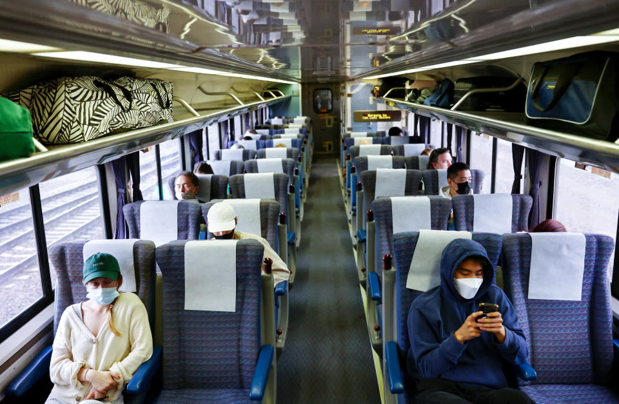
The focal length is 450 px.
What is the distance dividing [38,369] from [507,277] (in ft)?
9.10

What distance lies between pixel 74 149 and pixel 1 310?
1848 mm

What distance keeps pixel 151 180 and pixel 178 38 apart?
4390mm

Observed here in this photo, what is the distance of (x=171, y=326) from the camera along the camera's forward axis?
8.59ft

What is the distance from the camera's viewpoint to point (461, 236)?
2559mm

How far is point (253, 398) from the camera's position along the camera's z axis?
2303 millimetres

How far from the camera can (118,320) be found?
2.51 meters

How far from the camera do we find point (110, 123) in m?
2.18

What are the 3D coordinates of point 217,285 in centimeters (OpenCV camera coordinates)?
(-53, 48, 260)

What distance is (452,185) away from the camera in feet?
14.9

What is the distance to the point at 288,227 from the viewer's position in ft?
16.9

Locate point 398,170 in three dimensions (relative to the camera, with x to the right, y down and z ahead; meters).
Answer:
(0.97, -0.35, 4.94)

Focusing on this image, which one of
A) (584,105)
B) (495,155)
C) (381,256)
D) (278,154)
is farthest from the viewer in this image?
(278,154)

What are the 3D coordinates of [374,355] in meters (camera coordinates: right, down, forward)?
(0.56, 1.32, 3.90)

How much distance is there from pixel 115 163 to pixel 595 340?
4.00 meters

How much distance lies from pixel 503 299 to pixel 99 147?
6.94 ft

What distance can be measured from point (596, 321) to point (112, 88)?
9.72 feet

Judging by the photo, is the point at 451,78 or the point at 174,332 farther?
the point at 451,78

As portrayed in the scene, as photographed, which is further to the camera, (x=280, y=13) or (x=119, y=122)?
(x=119, y=122)

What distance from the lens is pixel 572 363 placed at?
2.55 metres

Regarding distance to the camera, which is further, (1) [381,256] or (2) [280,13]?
(1) [381,256]

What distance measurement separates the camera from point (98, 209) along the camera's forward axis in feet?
14.0

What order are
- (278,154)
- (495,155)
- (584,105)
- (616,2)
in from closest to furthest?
(616,2) < (584,105) < (495,155) < (278,154)
